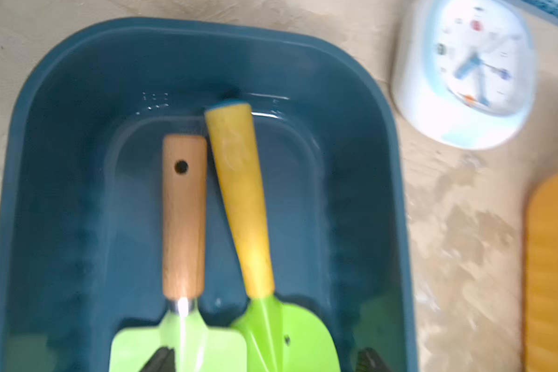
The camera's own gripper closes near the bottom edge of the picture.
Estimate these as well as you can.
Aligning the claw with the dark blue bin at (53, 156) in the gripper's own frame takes 9.4cm left and 3.7cm up.
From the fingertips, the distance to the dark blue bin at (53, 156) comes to 12.0cm.
